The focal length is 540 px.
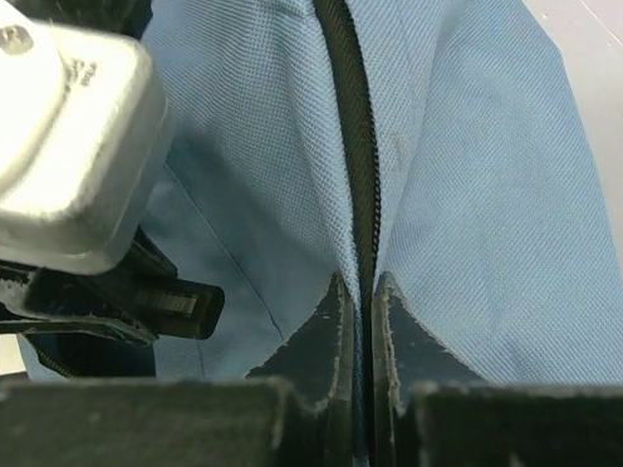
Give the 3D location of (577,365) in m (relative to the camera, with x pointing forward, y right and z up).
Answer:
(0.158, 0.081, -0.040)

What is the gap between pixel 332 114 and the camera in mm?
145

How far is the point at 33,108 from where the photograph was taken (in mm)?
93

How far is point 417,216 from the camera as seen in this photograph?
156 mm

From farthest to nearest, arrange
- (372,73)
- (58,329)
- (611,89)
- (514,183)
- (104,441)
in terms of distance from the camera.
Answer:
1. (611,89)
2. (58,329)
3. (514,183)
4. (372,73)
5. (104,441)

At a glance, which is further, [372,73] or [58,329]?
[58,329]

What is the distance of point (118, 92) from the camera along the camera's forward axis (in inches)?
3.84

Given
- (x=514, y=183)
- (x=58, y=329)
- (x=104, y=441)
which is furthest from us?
(x=58, y=329)

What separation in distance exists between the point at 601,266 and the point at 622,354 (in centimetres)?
2.8

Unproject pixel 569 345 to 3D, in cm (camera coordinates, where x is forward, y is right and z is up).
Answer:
(15.9, 7.9, -3.4)

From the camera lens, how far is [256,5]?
15.9cm

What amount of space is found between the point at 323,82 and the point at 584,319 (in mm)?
106

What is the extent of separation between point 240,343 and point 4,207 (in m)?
0.17

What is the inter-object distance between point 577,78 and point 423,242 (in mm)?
538

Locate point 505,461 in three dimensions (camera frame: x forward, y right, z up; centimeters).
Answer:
(3.1, 1.1, -1.3)

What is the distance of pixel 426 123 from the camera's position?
163 mm

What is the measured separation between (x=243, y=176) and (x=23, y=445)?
0.495 ft

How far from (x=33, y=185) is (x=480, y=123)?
126 millimetres

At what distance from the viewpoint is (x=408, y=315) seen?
10.7cm

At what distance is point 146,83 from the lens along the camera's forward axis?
4.05 inches

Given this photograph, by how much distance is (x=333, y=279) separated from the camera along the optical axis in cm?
13.4

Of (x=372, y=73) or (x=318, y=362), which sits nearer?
(x=318, y=362)
